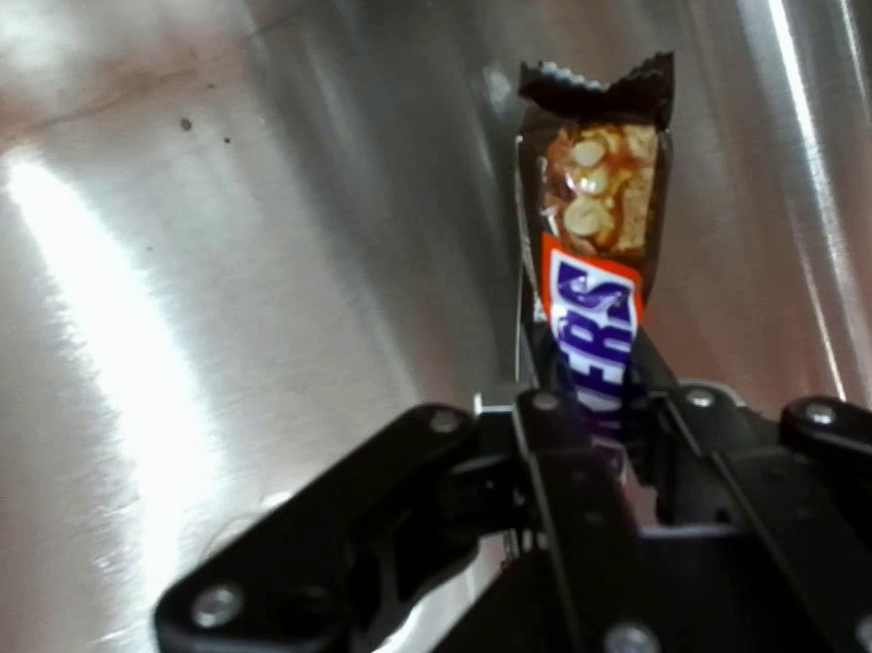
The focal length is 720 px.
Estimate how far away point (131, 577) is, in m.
0.21
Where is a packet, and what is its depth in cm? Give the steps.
Location: (591, 139)
Edges: (525, 261), (657, 267)
Span in the image = sqrt((657 - 525)^2 + (267 - 261)^2) = 132 px
Physical span ≈ 2.6 cm
Depth = focal length * physical span / span in the image = 720 * 2.6 / 132 = 14.2 cm
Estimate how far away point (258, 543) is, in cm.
9.1
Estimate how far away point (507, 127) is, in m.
0.18
